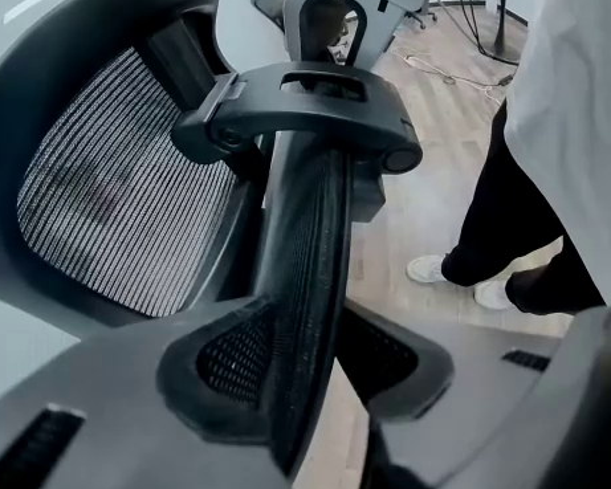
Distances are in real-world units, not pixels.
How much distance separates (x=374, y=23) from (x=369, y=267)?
0.881 m

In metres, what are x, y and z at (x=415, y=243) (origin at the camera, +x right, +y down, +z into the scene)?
(0.491, 0.007, 0.839)

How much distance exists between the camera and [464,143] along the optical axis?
84.6 centimetres

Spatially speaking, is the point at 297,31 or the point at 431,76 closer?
the point at 297,31

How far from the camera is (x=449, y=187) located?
0.832 metres

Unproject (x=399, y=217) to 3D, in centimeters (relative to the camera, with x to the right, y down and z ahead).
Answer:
(45.1, -11.6, 90.1)

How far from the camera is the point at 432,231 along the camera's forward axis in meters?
0.820

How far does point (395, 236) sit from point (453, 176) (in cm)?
44.7

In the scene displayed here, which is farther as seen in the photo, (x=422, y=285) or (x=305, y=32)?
(x=422, y=285)

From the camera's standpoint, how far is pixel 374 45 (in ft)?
0.371

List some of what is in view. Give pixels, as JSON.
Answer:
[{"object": "headrest", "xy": [105, 186]}]

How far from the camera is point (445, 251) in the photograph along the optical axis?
0.772 metres

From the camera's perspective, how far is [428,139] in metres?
0.942

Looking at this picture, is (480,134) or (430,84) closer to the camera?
(480,134)

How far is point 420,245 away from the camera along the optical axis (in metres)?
0.827

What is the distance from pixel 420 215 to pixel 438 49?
68.66 inches

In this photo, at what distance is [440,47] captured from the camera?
1074 millimetres

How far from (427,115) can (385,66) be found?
0.773 m
